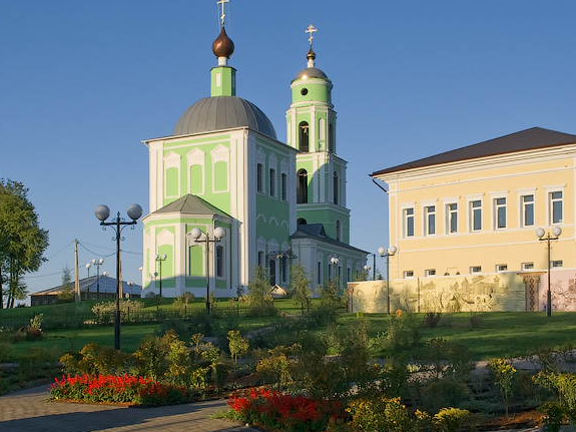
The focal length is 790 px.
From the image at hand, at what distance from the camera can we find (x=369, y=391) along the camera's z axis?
30.8 ft

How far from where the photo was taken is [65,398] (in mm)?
13365

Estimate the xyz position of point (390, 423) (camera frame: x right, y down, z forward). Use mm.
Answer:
(855, 1734, 6542)

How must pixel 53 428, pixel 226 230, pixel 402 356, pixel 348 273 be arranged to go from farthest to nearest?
pixel 348 273, pixel 226 230, pixel 402 356, pixel 53 428

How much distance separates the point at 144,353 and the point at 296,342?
11.3ft

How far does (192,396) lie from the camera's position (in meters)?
13.2

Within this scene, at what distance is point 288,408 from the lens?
9.76m

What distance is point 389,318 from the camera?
27.3m

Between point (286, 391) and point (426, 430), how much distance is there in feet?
17.0

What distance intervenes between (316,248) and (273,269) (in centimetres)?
434

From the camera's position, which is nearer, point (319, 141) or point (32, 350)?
point (32, 350)

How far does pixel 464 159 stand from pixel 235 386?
1217 inches

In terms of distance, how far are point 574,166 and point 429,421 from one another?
3452cm

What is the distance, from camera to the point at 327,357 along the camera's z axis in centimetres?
1834

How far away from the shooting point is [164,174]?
5820 centimetres

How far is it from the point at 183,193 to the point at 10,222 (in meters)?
13.8

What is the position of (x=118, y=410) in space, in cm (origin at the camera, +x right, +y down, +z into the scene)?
(-257, 296, 1204)

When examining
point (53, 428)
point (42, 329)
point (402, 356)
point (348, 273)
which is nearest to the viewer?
point (53, 428)

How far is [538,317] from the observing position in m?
26.9

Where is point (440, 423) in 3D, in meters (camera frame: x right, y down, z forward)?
(1.45, 1.98, 7.45)

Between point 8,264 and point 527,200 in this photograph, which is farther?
point 8,264

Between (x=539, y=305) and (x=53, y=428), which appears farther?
(x=539, y=305)

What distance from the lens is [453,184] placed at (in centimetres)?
4341
